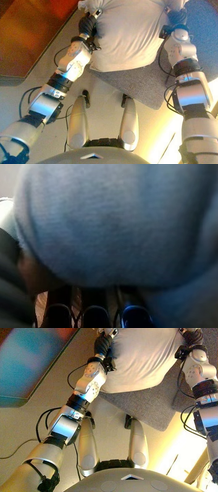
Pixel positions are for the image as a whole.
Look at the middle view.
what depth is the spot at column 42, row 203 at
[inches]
Around 2.8 inches.
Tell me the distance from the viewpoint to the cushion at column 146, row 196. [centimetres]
Approximately 6.3 centimetres.
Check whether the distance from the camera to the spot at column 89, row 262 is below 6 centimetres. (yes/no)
No
